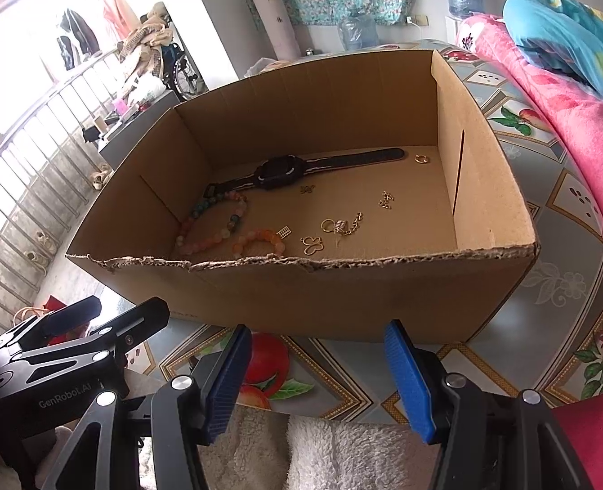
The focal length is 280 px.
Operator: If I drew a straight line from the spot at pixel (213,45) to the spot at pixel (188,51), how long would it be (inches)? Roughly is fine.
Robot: 16 inches
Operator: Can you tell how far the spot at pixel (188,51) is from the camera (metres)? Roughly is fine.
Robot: 1.65 metres
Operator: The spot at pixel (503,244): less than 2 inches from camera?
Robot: no
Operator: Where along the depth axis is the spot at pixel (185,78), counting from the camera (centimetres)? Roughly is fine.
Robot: 182 centimetres
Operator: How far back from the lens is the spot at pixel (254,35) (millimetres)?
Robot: 1701 millimetres
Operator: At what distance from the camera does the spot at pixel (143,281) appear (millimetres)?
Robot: 152 millimetres
